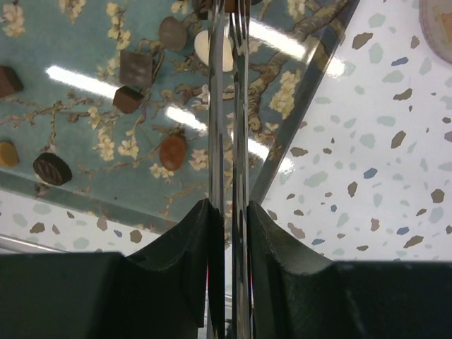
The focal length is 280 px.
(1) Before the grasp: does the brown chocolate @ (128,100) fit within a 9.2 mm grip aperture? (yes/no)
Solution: No.
